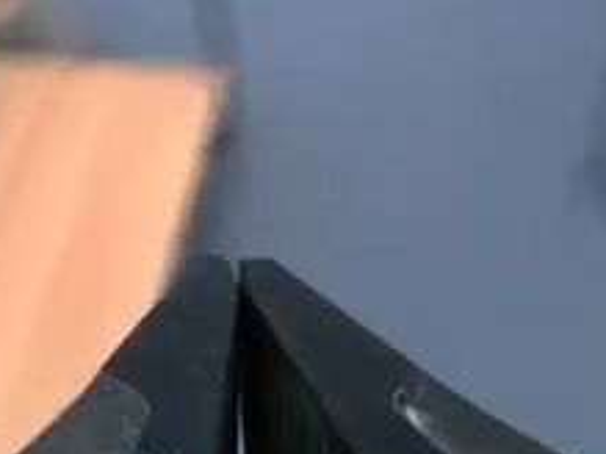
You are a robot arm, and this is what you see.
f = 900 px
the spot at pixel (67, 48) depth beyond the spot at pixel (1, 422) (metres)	0.196
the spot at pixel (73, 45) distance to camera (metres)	0.489
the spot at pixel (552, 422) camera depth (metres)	0.347
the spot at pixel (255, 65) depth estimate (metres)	0.477
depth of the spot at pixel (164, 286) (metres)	0.333
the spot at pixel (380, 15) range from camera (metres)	0.498
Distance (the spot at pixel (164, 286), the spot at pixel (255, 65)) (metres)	0.182
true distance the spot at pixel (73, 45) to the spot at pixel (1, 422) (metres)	0.260
